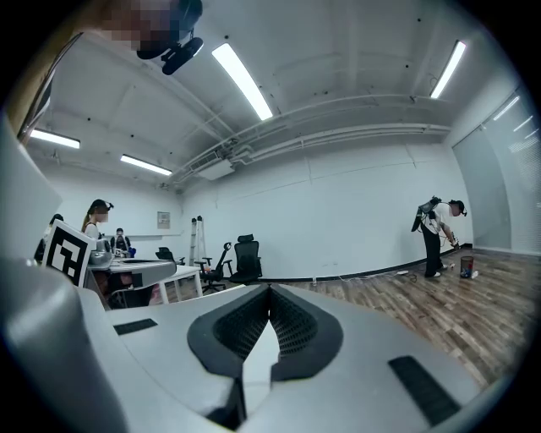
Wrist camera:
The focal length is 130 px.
How far is the surface at [215, 211] from me, looking through this camera?
(1) 5.6 m
(2) 3.4 m
=> (2)
How far is the surface at [248, 186] from me, looking through this camera?
(1) 3.1 m
(2) 7.8 m
(3) 4.9 m
=> (1)
How far is the surface at [341, 276] from me, looking through this camera?
(1) 1.2 m
(2) 7.6 m
(3) 2.3 m
(4) 4.1 m
=> (3)
How far is the surface at [202, 236] from me, looking through this camera?
(1) 3.4 m
(2) 7.5 m
=> (1)
